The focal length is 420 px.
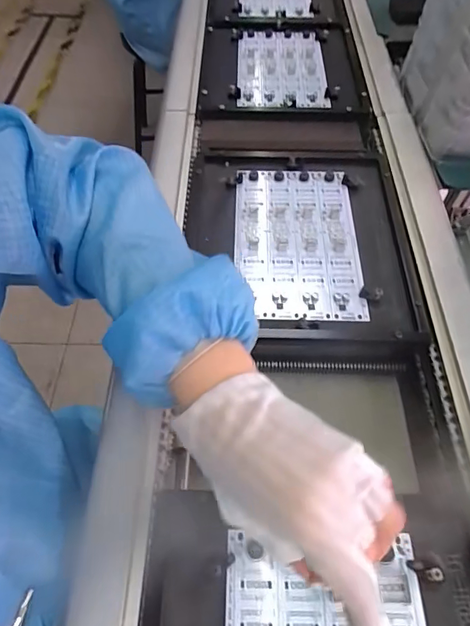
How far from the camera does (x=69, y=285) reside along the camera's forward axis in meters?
0.333

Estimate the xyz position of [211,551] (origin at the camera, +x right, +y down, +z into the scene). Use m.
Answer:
(-0.017, 0.171, 0.298)

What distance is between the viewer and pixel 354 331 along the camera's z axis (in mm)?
390

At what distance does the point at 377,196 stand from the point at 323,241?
0.096 m

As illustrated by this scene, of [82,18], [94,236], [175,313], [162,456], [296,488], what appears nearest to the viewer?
[296,488]

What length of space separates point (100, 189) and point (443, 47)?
472mm

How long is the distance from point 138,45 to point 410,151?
107.0 cm

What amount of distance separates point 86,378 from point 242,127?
2.919ft

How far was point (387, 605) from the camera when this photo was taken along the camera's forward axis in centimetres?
27.8

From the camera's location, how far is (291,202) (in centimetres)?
48.6

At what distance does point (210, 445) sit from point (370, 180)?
39.8 cm

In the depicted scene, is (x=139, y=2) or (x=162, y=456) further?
(x=139, y=2)

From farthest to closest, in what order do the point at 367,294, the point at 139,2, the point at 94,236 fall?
the point at 139,2 > the point at 367,294 > the point at 94,236

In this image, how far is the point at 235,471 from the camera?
0.222 meters

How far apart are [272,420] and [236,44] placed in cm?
68.9

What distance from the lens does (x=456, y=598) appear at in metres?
0.279

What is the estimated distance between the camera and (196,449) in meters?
0.235

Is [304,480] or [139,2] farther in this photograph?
[139,2]

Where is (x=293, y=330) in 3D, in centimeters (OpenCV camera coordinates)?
(5.4, 1.6, 38.3)

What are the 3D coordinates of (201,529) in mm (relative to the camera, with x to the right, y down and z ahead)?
(-24, 159, 306)

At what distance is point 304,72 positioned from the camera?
0.640 m

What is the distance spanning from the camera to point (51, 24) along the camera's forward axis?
2.300 metres

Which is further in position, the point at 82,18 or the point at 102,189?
the point at 82,18
